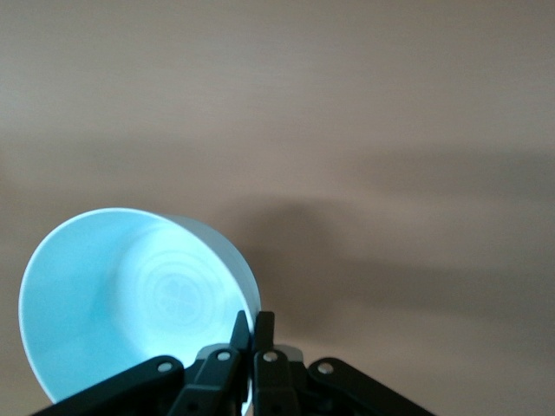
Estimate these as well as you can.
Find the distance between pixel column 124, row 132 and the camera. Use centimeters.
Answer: 27.4
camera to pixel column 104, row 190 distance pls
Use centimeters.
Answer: 29.3
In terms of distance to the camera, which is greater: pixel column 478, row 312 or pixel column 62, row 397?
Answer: pixel column 478, row 312
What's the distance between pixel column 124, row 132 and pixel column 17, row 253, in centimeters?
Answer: 18.8
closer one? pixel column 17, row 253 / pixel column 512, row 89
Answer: pixel column 512, row 89
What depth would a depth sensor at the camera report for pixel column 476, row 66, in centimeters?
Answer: 20.3
